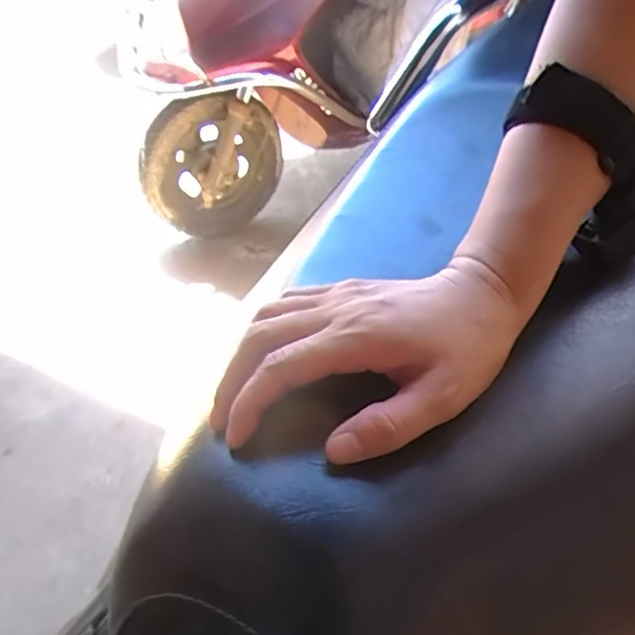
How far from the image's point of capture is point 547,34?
0.286 meters

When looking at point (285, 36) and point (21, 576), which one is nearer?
point (21, 576)

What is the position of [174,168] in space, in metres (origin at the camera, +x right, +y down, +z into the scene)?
(-0.357, -0.372, 1.460)

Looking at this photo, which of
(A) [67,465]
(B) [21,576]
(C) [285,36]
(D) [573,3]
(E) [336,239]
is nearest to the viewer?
(D) [573,3]

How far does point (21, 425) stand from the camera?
3.833 ft

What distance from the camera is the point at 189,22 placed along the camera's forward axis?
48.64 inches

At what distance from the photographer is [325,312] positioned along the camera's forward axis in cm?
27.0

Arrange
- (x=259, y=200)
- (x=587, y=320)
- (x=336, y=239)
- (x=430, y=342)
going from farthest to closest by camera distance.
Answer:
(x=259, y=200) → (x=336, y=239) → (x=587, y=320) → (x=430, y=342)

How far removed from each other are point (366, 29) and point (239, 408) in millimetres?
1446

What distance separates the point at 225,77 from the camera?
47.83 inches

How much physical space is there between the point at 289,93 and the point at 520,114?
104.9 cm

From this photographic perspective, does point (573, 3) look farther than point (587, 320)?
No

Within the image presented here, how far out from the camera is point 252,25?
129.9cm

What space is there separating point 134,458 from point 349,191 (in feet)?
2.616

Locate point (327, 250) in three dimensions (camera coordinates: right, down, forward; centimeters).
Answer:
(0.6, -4.2, 36.6)

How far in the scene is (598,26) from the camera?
26.3 cm

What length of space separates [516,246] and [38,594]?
96.4cm

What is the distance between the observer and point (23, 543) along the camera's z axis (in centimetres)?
100.0

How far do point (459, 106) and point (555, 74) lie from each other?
0.535 ft

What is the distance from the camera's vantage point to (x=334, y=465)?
0.246 m

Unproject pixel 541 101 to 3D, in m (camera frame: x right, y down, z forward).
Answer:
(0.104, -0.100, 0.272)

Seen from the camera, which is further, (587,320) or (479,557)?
(587,320)

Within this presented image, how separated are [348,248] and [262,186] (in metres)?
1.287
